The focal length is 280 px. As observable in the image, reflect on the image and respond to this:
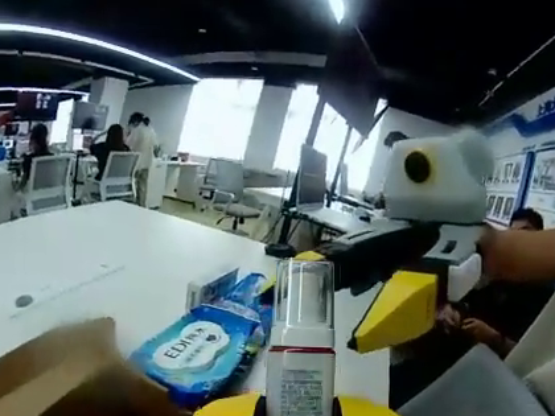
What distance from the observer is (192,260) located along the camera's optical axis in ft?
2.137

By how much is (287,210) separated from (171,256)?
537 millimetres

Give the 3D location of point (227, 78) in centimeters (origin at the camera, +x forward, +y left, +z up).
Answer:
(490.6, 96.6, 252.6)

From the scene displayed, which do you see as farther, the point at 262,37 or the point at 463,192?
the point at 262,37

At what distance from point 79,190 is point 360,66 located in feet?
10.071

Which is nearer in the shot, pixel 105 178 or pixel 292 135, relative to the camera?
pixel 105 178

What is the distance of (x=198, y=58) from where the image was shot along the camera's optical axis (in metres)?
4.366

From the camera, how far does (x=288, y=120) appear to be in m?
4.638

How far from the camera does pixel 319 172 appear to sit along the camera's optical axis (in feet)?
3.833

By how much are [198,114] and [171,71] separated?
1.108 metres

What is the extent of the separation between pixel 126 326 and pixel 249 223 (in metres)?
2.896

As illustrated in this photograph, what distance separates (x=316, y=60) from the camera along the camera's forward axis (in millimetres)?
3662

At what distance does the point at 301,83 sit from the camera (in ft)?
14.903

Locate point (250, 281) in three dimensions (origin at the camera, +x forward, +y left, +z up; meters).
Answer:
(0.461, 0.047, -0.125)

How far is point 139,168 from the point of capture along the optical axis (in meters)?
3.105

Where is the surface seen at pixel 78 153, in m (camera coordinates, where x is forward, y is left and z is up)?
(2.764, 2.430, 0.812)

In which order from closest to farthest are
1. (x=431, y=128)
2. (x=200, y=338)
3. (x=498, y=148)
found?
(x=200, y=338)
(x=498, y=148)
(x=431, y=128)

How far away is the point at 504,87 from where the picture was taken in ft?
7.249

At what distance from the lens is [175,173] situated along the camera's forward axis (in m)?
4.466

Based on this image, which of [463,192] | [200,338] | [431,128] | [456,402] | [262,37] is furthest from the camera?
[431,128]

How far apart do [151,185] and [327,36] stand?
3.093m

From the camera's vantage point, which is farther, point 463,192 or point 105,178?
point 105,178

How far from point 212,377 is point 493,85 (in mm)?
3836
